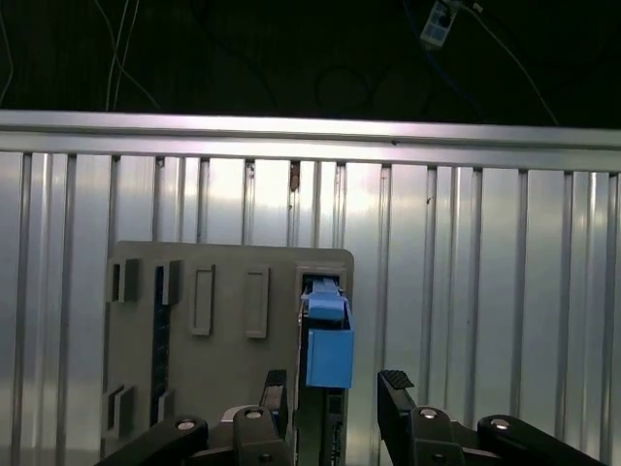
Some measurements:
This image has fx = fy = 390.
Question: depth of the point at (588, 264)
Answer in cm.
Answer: 33.5 cm

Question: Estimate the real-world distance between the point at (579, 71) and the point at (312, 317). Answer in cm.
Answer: 138.3 cm

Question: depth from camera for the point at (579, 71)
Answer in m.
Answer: 1.151 m

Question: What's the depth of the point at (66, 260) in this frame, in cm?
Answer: 34.1 cm

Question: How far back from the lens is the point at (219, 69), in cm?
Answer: 118.0 cm

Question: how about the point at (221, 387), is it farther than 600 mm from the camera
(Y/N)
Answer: N

